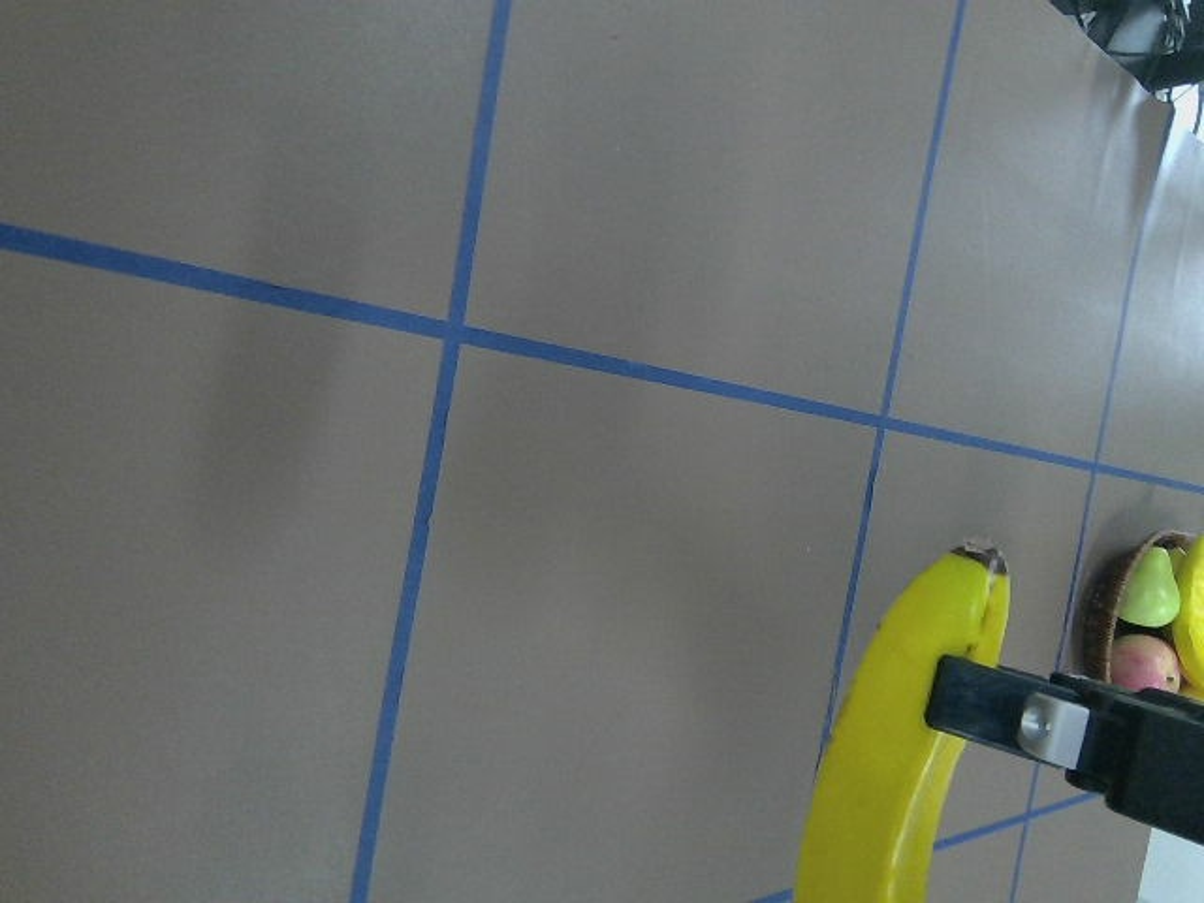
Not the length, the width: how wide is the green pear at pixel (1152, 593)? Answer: about 5.3 centimetres
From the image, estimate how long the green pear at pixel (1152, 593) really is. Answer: about 8.8 centimetres
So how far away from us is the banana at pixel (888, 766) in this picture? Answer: about 25.3 centimetres
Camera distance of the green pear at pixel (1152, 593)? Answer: about 94.8 centimetres
